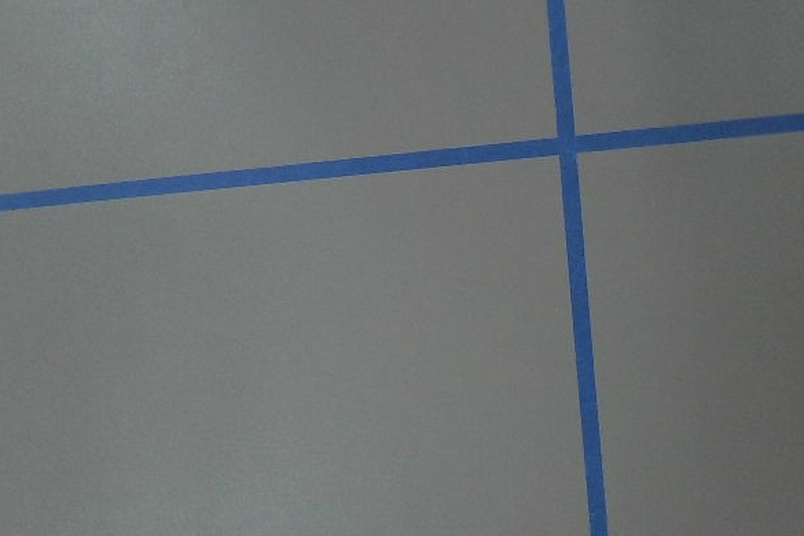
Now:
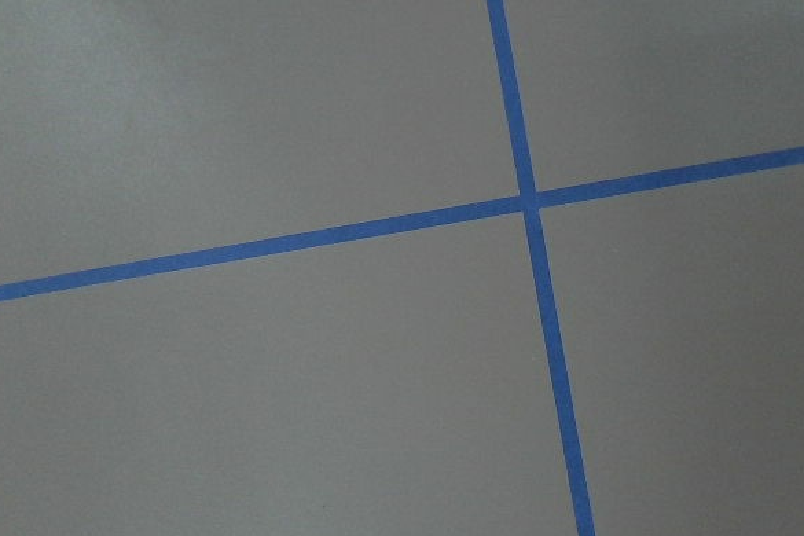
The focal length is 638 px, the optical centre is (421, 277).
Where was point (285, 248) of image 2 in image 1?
[305, 176]
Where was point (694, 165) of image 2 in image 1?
[742, 120]
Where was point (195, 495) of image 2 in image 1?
[197, 425]
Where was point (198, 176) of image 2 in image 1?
[217, 93]
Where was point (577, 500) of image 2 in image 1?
[590, 455]
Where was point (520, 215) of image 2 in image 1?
[556, 158]
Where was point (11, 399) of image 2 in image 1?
[7, 314]
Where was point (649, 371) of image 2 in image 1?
[675, 330]
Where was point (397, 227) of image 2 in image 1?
[426, 162]
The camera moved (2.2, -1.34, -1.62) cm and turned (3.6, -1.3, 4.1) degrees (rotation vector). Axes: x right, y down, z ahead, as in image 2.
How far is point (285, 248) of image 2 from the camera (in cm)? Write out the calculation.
Same point in image 1: (305, 176)
Lens distortion: small
Corrected for the turn = (305, 176) rotated by (-3.6, 1.3, -4.1) degrees = (315, 225)
Parallax in x = 315 − 285 = 30 px
Pixels from centre = 315 − 421 = -106 px
Depth = (focal length × move right − pixels from centre × move ahead) / parallax = (638 × 2.2 − (-106) × (-1.62)) / 30 = (1403.6 − 171.72) / 30 = 1231.88 / 30 = 41.1 cm
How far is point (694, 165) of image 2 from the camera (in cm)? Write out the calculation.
Same point in image 1: (742, 120)
Lens distortion: small
Corrected for the turn = (742, 120) rotated by (-3.6, 1.3, -4.1) degrees = (745, 137)
Parallax in x = 745 − 694 = 51 px
Pixels from centre = 745 − 421 = 324 px
Depth = (focal length × move right − pixels from centre × move ahead) / parallax = (638 × 2.2 − 324 × (-1.62)) / 51 = (1403.6 − (-524.88)) / 51 = 1928.48 / 51 = 37.8 cm
